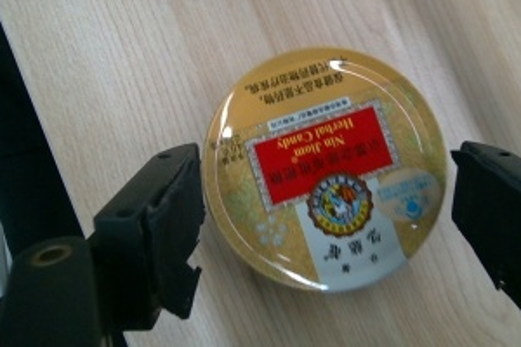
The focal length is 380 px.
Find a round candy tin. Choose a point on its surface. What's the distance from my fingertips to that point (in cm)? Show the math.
Where the fingertips would meet: pixel (326, 160), depth: about 11.2 cm
Round candy tin: pixel (323, 169), depth: about 10.5 cm
Ahead = object depth - fingertip depth = 10.5 - 11.2 = -0.7 cm
Right of the fingertips: about -0.1 cm
Down from the fingertips: about 0.2 cm
Distance = sqrt(ahead^2 + right^2 + down^2) = sqrt((-0.7)^2 + (-0.1)^2 + 0.2^2) = 0.7 cm
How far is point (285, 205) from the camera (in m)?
0.104
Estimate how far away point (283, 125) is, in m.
0.106
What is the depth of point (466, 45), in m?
0.137
